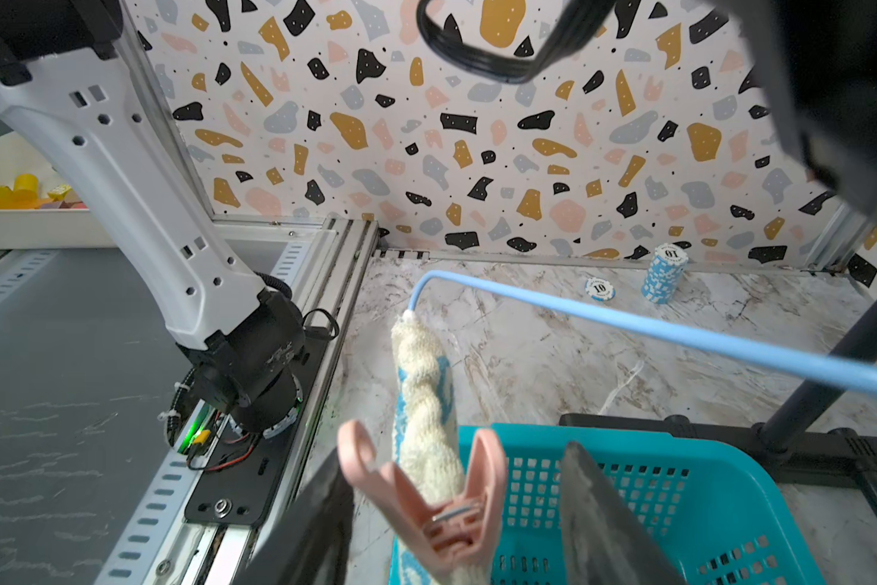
> Looking at the wrist feed, should the fingers be moved up or down to point at the pink clothespin at x=433, y=510?
down
> How far is the pink clothespin at x=433, y=510 from me, looking through this camera in cm? Roughly is fine. Leave out the unit.
10
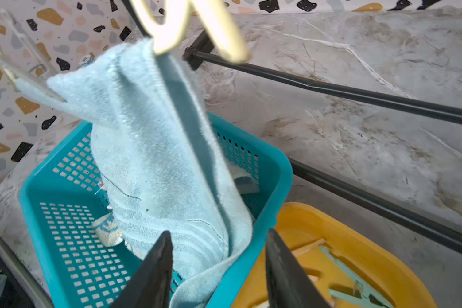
> How far is the teal basket at x=277, y=165 from me, looking through this camera in cm? Roughly is fine. Leave out the unit.
23
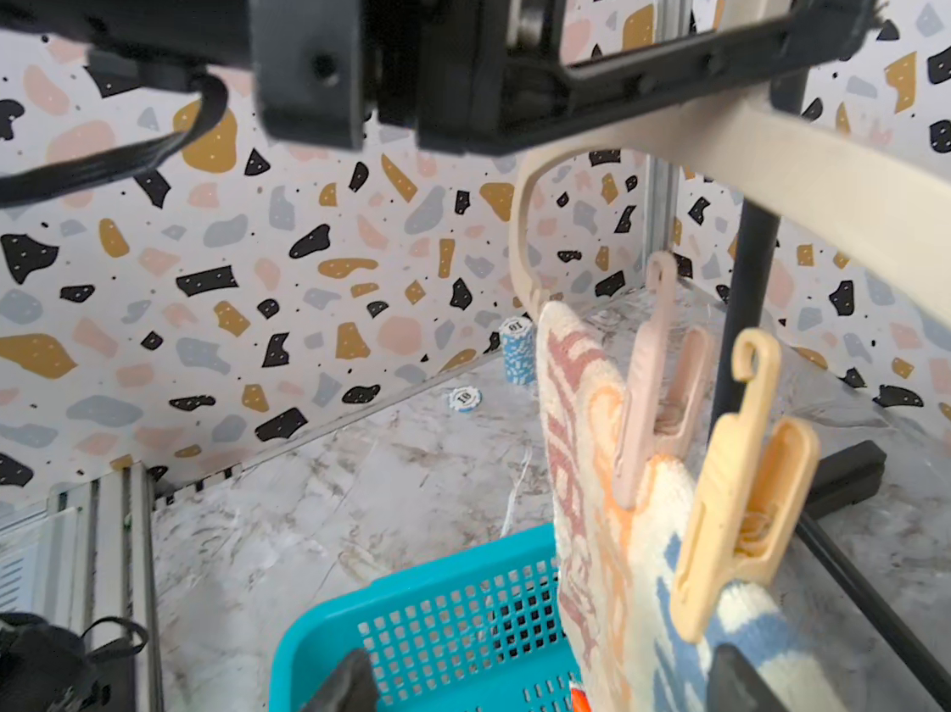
> How far is the pale pink clothespin at x=646, y=389 from me, looking through this camera in cm? Roughly is fine. Leave out the unit.
16
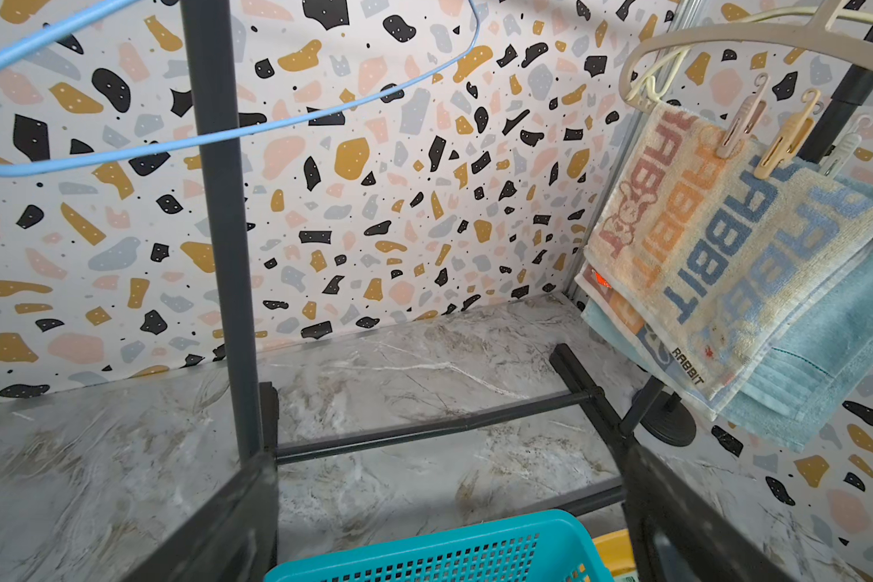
> How far is the light-blue terry towel at x=865, y=310 from me, looking through this camera in cm? Roughly is fine. Leave out the unit.
34
